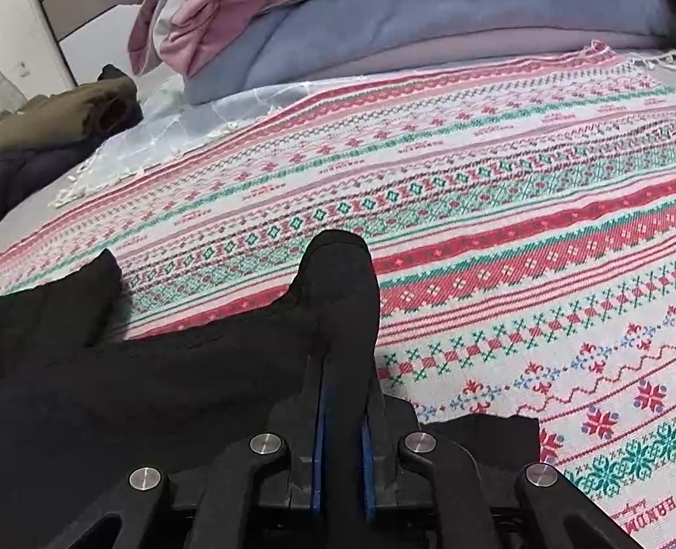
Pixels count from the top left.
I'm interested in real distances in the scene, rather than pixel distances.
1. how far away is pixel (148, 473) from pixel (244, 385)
About 11.1 centimetres
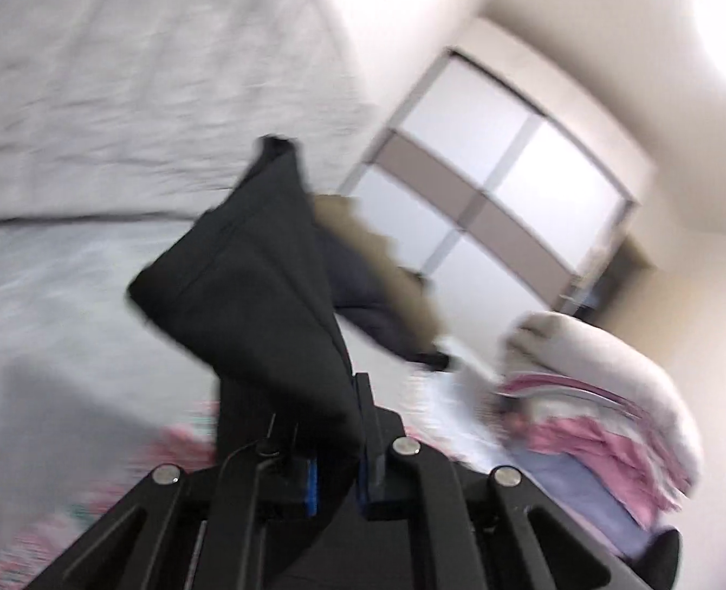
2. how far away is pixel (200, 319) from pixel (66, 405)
About 26.6 centimetres
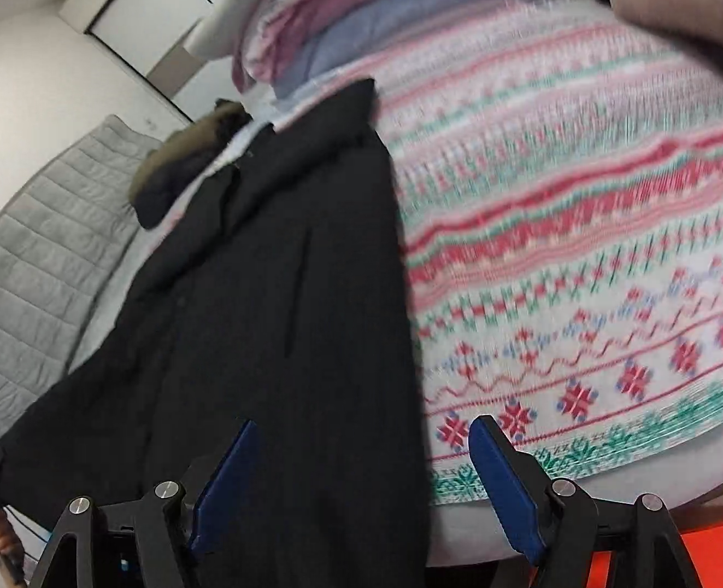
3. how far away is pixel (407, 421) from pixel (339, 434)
About 3.8 centimetres
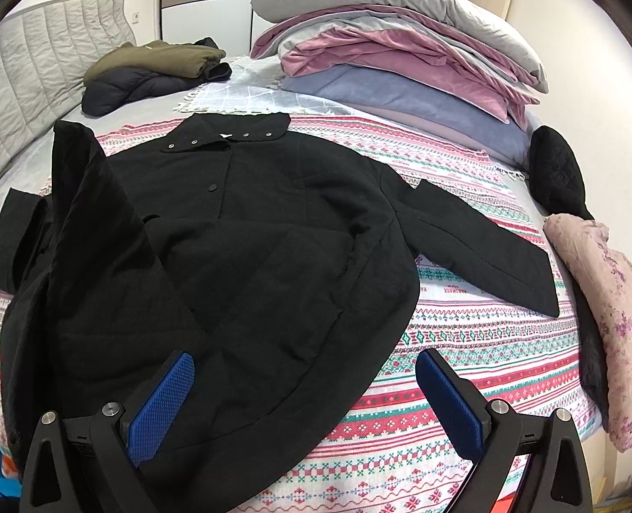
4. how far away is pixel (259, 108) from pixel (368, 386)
About 56.3 centimetres
